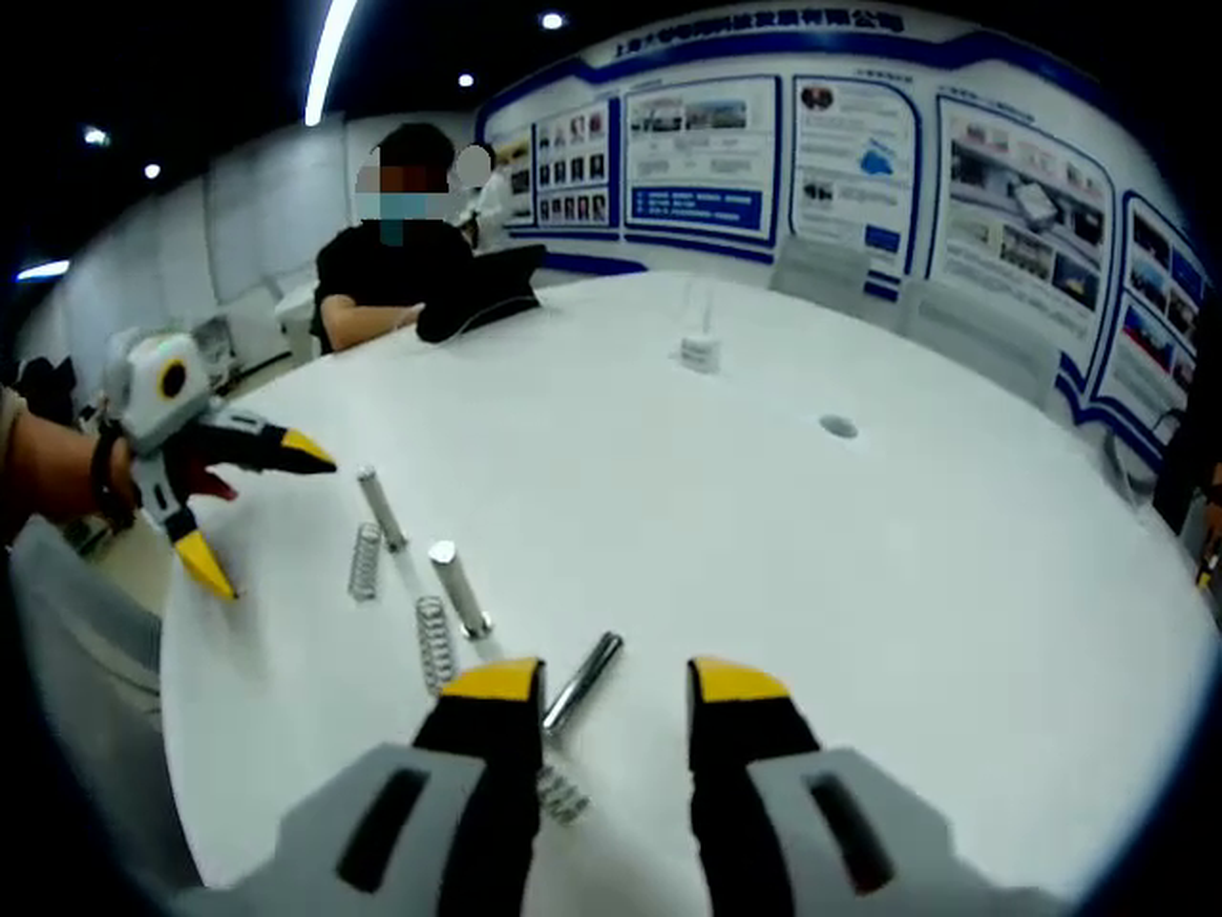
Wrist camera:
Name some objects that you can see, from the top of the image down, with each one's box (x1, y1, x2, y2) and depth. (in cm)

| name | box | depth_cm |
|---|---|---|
| wall poster | [624, 76, 779, 245] | 179.5 |
| wall poster | [537, 101, 615, 227] | 253.4 |
| wall poster | [489, 126, 535, 227] | 287.9 |
| white chair | [769, 235, 878, 323] | 147.1 |
| black laptop | [416, 245, 546, 344] | 59.4 |
| white chair | [275, 279, 321, 367] | 134.8 |
| silver metal pin | [357, 466, 407, 552] | 18.9 |
| metal spring | [348, 523, 382, 600] | 20.5 |
| silver metal pin | [428, 541, 493, 640] | 14.7 |
| metal spring | [416, 596, 456, 695] | 16.3 |
| silver metal pin | [542, 632, 624, 741] | 15.0 |
| metal spring | [537, 764, 590, 825] | 11.3 |

